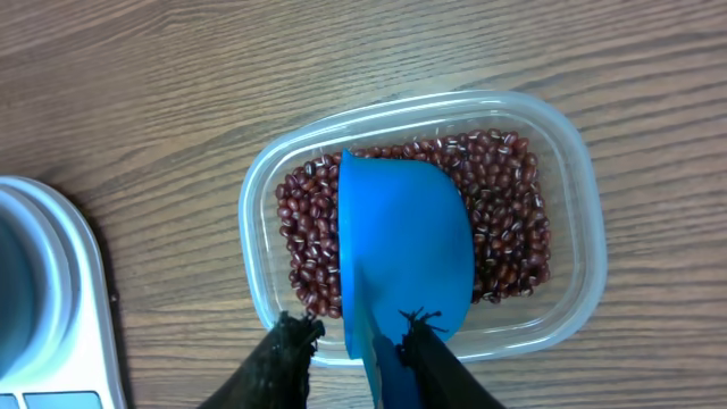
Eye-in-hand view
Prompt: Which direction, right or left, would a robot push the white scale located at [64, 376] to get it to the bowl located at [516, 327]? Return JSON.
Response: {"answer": "right"}

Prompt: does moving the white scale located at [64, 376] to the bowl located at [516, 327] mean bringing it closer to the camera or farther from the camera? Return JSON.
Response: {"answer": "closer"}

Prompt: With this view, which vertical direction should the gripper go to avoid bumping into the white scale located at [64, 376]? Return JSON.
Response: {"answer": "up"}

